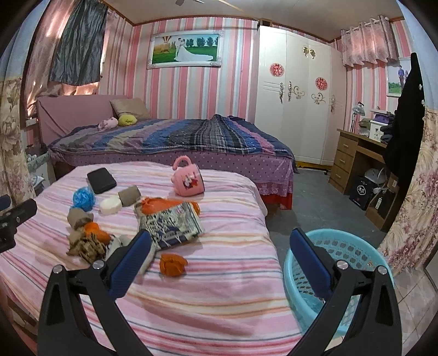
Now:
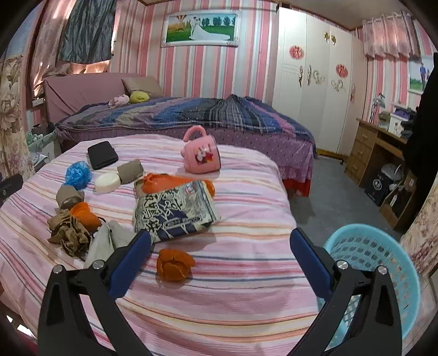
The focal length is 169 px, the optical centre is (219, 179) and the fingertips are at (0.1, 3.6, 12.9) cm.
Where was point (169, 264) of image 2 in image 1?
[169, 263]
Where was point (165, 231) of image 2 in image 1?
[164, 242]
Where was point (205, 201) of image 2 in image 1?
[193, 218]
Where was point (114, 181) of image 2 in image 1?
[117, 204]
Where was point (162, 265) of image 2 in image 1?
[164, 264]
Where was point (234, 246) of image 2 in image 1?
[216, 251]
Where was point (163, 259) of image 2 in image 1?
[164, 260]
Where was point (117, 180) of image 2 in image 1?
[119, 203]
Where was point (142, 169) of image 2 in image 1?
[139, 194]
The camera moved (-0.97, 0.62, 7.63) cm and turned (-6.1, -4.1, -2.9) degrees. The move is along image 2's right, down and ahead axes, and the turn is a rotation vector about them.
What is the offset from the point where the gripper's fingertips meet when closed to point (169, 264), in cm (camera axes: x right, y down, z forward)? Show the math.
Match in image 1: (169, 263)
Lens distortion: too large to triangulate
Depth by eye: about 15.0 cm
Right of the camera: about -5.0 cm
Down from the camera: about 8.6 cm
From the fingertips = (right, down, depth) - fingertips = (-5.0, 8.6, 15.0) - (0.1, 3.6, 12.9) = (-5.1, 5.0, 2.1) cm
Would the fingertips close on that exact spot? no
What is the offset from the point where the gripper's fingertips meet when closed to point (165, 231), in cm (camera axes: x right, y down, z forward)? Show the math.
Match in image 1: (164, 242)
Lens distortion: too large to triangulate
Depth by eye: about 19.3 cm
Right of the camera: about -6.5 cm
Down from the camera: about 6.4 cm
From the fingertips = (right, down, depth) - fingertips = (-6.5, 6.4, 19.3) - (0.1, 3.6, 12.9) = (-6.6, 2.8, 6.4) cm
Would the fingertips close on that exact spot? no
